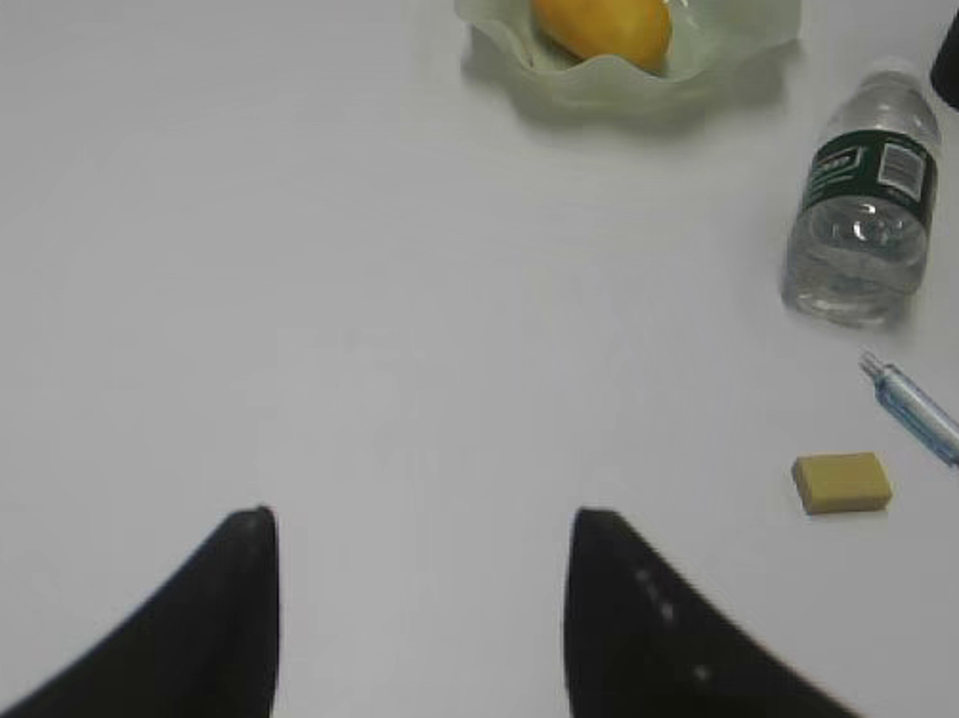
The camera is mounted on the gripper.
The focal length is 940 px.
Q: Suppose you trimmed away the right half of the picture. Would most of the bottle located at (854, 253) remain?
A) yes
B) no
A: B
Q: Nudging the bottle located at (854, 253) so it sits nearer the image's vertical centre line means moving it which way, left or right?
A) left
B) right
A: A
